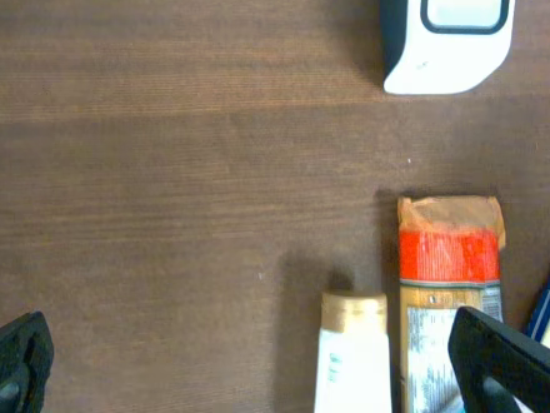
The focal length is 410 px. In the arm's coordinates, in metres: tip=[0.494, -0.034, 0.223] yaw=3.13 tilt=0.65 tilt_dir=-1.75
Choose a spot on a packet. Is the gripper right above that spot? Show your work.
Packet: pixel (450, 225)
Going straight down, the gripper lands at: (215, 283)
Error right in the image ≈ 0.190 m
Error up in the image ≈ 0.046 m
Image right, in the arm's axes = (cos(yaw), sin(yaw)) = (cos(3.13), sin(3.13)) = (-1.000, 0.012)
Image up, in the arm's axes = (-sin(yaw), cos(yaw)) = (-0.012, -1.000)
Move = error right × image right + error up × image up = 0.190 × (-1.000, 0.012) + 0.046 × (-0.012, -1.000) = (-0.191, -0.044) m
New position = tip + move = (0.494, -0.034) + (-0.191, -0.044) = (0.303, -0.078) m
Length of the move = √((-0.191)² + (-0.044)²) = 0.196 m
Lined up (within 0.02 m)? 0.196 ≥ 0.02, so no
